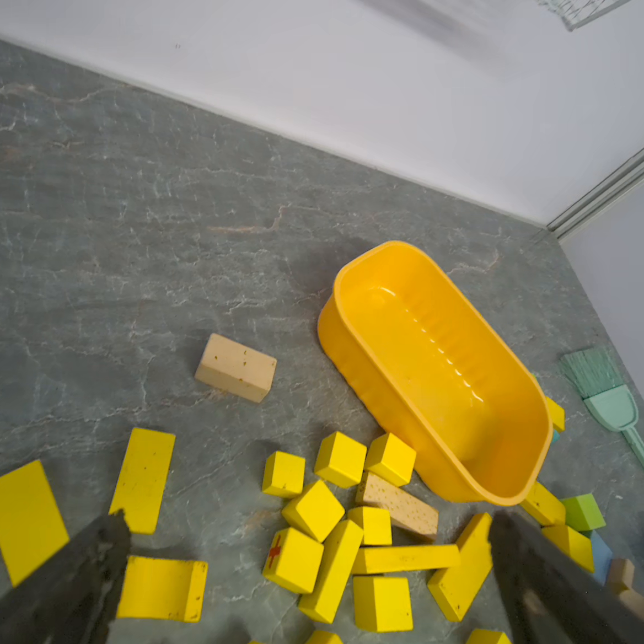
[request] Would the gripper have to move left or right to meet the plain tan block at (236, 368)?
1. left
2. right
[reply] 1.
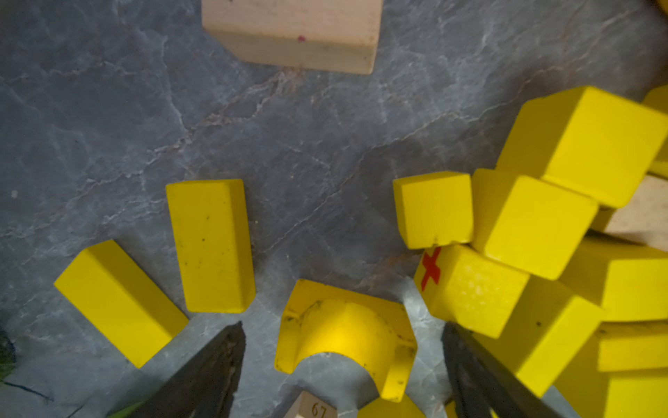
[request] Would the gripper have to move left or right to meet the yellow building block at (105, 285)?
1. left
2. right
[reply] 1.
